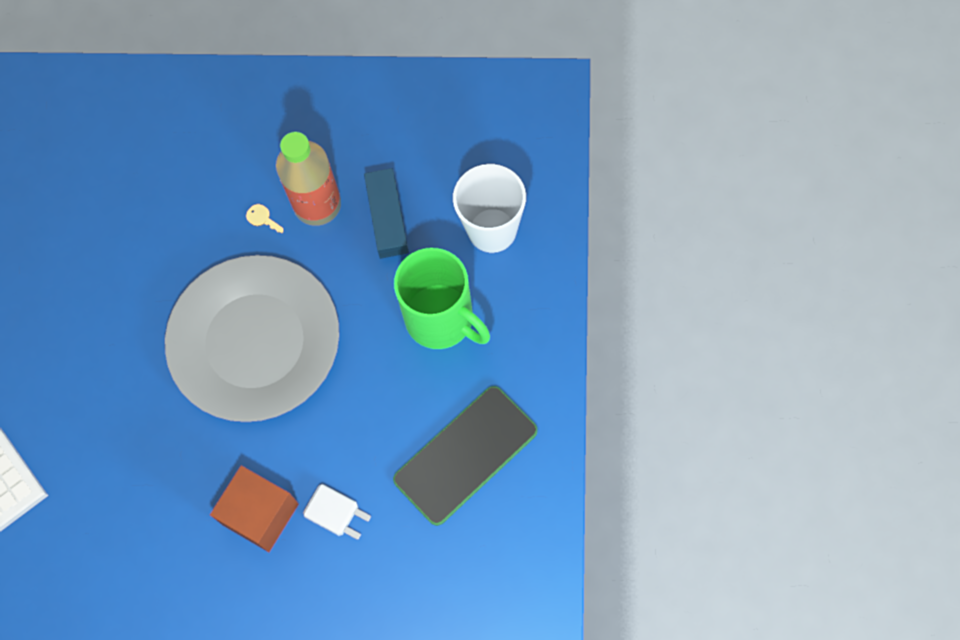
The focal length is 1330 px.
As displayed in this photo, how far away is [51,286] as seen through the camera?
1.543m

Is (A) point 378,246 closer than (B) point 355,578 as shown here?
No

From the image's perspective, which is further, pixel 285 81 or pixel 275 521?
pixel 285 81

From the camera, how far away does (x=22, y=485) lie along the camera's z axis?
1448 millimetres

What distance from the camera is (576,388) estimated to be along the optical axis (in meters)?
1.474

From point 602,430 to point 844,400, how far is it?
0.404 m

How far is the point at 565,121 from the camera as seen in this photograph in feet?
5.197

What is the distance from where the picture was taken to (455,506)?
1428mm

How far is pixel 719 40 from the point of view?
95.82 inches

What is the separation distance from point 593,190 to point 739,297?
318mm

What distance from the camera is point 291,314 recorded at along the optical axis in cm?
151.4

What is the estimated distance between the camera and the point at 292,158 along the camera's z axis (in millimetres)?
1418

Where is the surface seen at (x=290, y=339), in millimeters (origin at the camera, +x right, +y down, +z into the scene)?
(-214, 22, 1504)

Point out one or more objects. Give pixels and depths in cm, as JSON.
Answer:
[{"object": "key", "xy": [261, 217], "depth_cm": 155.7}, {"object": "bottle", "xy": [308, 180], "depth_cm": 144.9}]

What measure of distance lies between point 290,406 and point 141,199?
0.325 meters

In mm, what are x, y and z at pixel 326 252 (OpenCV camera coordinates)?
(-178, -78, 1542)

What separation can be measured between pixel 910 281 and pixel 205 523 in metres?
1.349

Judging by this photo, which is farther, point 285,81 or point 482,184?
point 285,81
